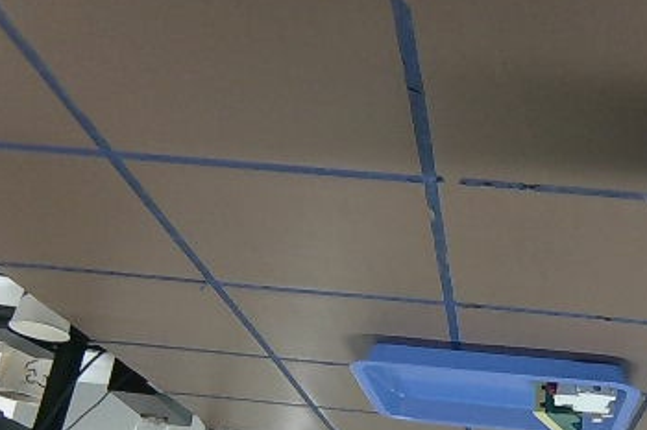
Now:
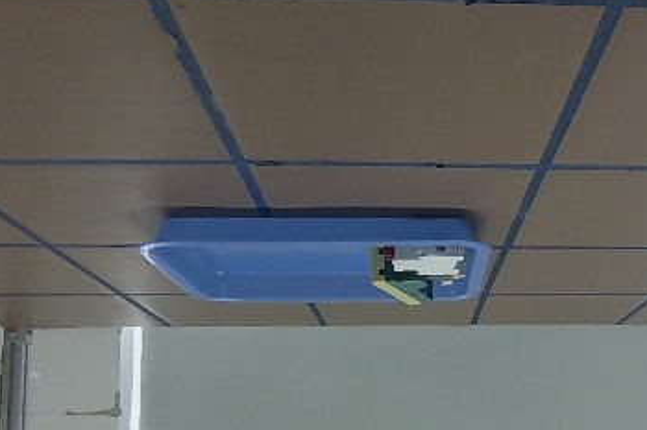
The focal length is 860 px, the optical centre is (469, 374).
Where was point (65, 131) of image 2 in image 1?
[329, 270]
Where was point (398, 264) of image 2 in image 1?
[558, 399]
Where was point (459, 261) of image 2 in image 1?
[611, 401]
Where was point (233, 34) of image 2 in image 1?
[476, 212]
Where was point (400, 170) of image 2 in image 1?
[574, 320]
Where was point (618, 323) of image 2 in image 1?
out of view
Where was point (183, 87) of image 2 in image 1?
[427, 245]
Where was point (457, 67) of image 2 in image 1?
[636, 245]
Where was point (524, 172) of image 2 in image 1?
out of view
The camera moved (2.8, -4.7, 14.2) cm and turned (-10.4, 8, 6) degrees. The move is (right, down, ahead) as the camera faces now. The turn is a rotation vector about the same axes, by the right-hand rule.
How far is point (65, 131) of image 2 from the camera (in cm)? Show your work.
Same point in image 1: (329, 270)
Lens distortion: small
With the camera's turn undone = (329, 270) rotated by (10.4, -8, -6) degrees = (174, 123)
Disparity in x = 174 - 65 = 109 px
Pixels from centre = 174 - 469 = -295 px
Depth = (focal length × move right - pixels from centre × move ahead) / disparity = (860 × 2.8 - (-295) × 14.2) / 109 = (2408 - (-4189)) / 109 = 6597 / 109 = 60.5 cm
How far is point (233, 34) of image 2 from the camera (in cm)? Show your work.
Same point in image 1: (476, 212)
Lens distortion: small
With the camera's turn undone = (476, 212) rotated by (10.4, -8, -6) degrees = (326, 47)
Disparity in x = 326 - 233 = 93 px
Pixels from centre = 326 - 469 = -143 px
Depth = (focal length × move right - pixels from centre × move ahead) / disparity = (860 × 2.8 - (-143) × 14.2) / 93 = (2408 - (-2030.6)) / 93 = 4438.6 / 93 = 47.7 cm
